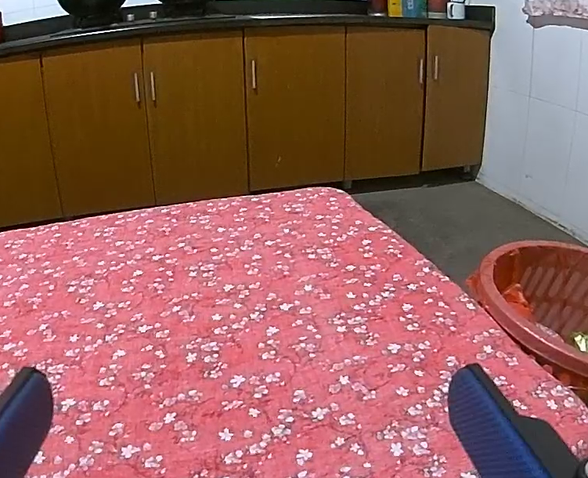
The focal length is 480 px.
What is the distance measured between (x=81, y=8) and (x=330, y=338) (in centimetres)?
178.6

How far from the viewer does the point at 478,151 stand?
87.22 inches

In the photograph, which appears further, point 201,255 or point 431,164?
point 431,164

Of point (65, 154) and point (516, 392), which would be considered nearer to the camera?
point (516, 392)

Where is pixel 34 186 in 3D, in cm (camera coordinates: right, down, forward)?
(-99.0, -20.5, 164.3)

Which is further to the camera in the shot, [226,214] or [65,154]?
[65,154]

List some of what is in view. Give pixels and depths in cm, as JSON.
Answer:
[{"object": "table", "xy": [217, 339], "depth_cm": 39.7}]

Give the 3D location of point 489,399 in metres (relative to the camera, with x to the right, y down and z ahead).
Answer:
(0.044, 0.035, 0.096)

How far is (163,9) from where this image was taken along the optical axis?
188.0cm

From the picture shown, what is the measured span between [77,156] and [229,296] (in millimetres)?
1460

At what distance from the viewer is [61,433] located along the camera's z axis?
289 mm

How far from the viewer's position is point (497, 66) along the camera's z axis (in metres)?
1.987

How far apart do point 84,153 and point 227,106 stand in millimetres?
572

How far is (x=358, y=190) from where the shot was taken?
84.51 inches

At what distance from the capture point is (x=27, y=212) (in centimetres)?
167.4

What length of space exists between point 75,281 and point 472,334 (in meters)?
0.403

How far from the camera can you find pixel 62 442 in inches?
11.10

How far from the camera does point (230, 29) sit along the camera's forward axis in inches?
64.98
